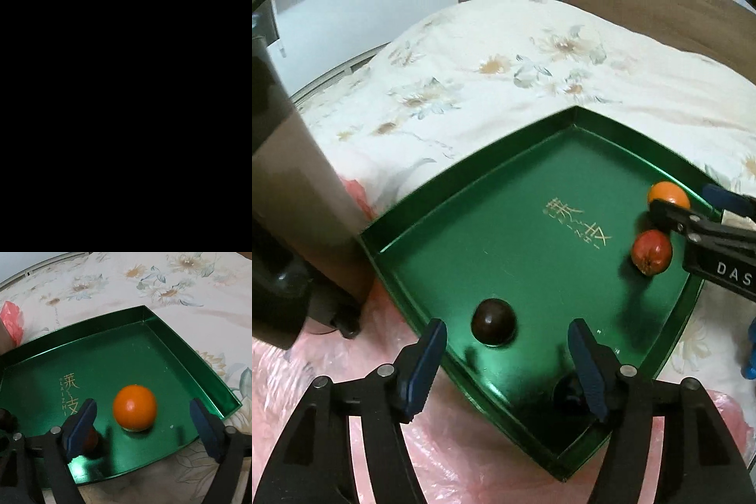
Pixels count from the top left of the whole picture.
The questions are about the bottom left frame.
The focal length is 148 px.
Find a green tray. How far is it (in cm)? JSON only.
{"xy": [195, 364], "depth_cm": 16.5}
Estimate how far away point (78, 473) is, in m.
0.098
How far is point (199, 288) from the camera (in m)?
0.344
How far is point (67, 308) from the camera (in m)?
0.307
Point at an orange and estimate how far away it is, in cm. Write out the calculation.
Position in the image: (134, 408)
Edges: (112, 408), (157, 408)
Size in the image = 157 - 112 = 45 px
True size ≈ 3.8 cm
Depth = focal length · true size / size in the image = 148 · 3.8 / 45 = 12.5 cm
